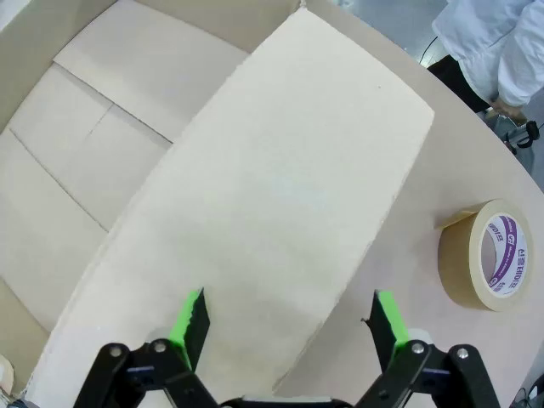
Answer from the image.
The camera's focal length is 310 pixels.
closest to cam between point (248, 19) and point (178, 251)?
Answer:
point (178, 251)
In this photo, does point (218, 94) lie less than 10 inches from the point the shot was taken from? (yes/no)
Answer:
yes
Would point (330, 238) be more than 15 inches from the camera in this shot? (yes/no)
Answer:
no
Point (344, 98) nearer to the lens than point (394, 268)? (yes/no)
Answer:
yes
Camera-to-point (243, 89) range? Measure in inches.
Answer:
6.6
